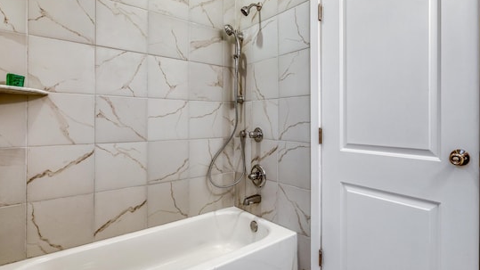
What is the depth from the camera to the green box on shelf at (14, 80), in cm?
118.9
